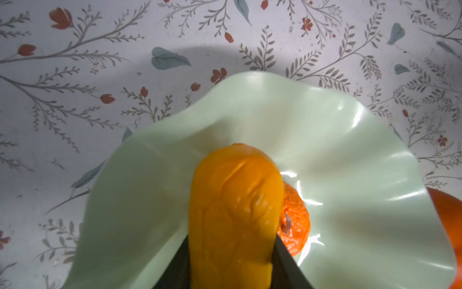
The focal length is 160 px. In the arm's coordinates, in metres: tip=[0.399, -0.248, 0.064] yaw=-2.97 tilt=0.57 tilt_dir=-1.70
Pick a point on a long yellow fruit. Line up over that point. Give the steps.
Long yellow fruit: pixel (234, 212)
Spot straight below the gripper: (229, 238)
Gap right in the picture ≈ -0.004 m
Gap up in the picture ≈ 0.023 m
Picture right, in the arm's axes = (cos(yaw), sin(yaw)) = (cos(-2.97), sin(-2.97)) = (-0.985, -0.171)
Picture up, in the arm's axes = (-sin(yaw), cos(yaw)) = (0.171, -0.985)
Move = gap right × picture right + gap up × picture up = -0.004 × (-0.985, -0.171) + 0.023 × (0.171, -0.985) = (0.008, -0.022) m
Goal = tip + move = (0.399, -0.248) + (0.008, -0.022) = (0.407, -0.270) m
Length of the move = √(0.008² + (-0.022)²) = 0.023 m
Lined up already (within 0.02 m)? 0.023 ≥ 0.02, so no
